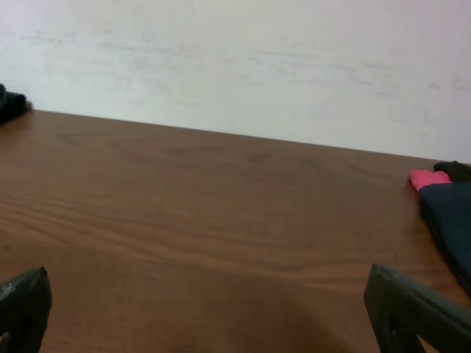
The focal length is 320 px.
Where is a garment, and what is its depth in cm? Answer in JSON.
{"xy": [423, 177], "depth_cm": 48.6}
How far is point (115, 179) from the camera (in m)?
0.46
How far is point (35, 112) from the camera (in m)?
0.65
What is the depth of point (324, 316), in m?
0.28
